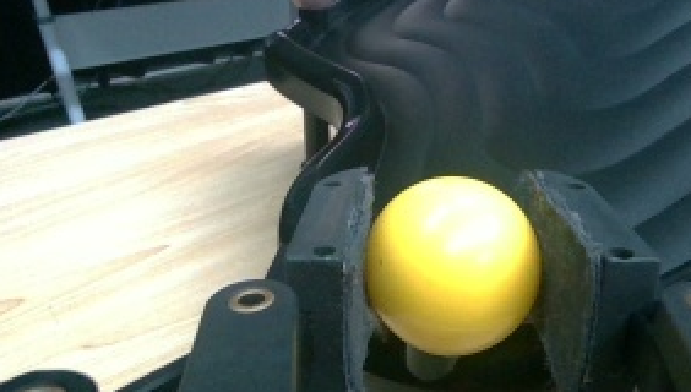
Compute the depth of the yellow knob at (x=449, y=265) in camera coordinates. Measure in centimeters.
About 8.2 cm.
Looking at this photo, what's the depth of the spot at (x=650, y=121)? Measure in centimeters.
Approximately 15.2 cm.
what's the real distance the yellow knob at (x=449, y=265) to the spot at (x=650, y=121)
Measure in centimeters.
approx 10.8 cm
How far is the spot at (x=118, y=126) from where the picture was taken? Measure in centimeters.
Maybe 43.9 cm.
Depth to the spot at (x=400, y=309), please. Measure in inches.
Maybe 3.3 in.
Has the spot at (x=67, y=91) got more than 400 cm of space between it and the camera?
No
